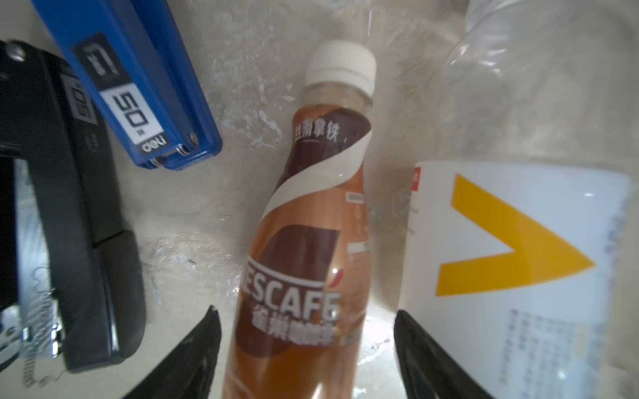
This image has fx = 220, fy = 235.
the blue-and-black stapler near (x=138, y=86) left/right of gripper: Left
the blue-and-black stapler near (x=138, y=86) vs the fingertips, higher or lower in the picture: Higher
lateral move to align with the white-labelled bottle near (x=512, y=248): Right 0.067 m
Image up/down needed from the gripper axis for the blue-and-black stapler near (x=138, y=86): Up
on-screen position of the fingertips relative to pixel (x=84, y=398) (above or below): Above
